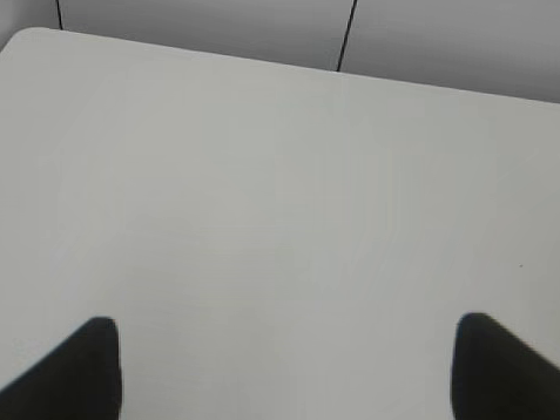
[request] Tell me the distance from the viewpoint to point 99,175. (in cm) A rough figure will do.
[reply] Roughly 54 cm
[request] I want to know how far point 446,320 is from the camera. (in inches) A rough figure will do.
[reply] Roughly 19 in
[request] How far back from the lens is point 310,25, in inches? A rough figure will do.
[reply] Roughly 30 in
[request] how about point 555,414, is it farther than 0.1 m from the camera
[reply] No
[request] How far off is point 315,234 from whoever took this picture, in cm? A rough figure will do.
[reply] Roughly 52 cm
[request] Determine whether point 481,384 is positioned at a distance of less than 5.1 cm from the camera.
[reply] No
